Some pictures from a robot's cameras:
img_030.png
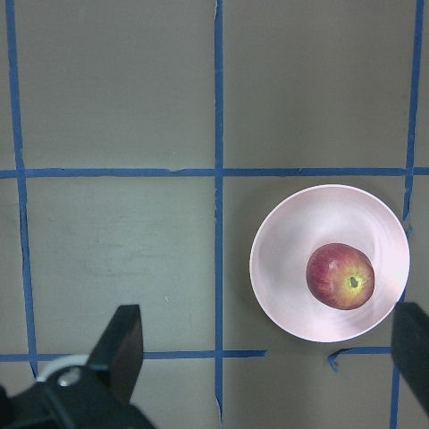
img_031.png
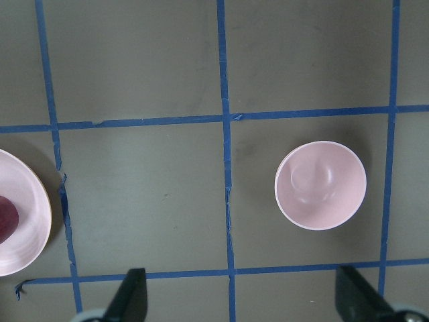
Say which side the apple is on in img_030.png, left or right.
Right.
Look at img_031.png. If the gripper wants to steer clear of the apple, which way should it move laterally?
Right.
